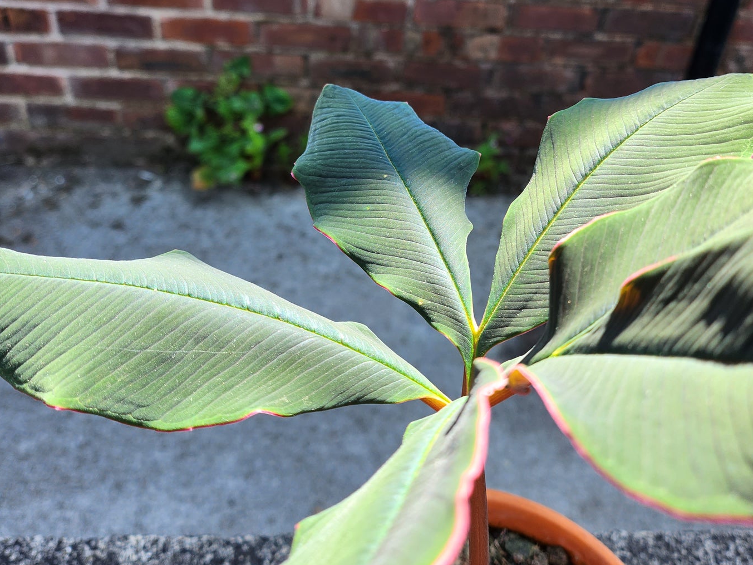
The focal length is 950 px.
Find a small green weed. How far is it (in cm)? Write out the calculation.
Location: (231, 126)
Edges: (173, 130), (283, 127)
Apparent size = sqrt((283 - 173)^2 + (130 - 127)^2) = 110 px
True size: about 24.8 cm
Distance from the camera = focal length * true size / apparent size = 950 * 24.8 / 110 = 214.2 cm
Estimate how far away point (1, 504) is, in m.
1.474
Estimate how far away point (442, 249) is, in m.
0.953
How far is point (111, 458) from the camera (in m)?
1.570
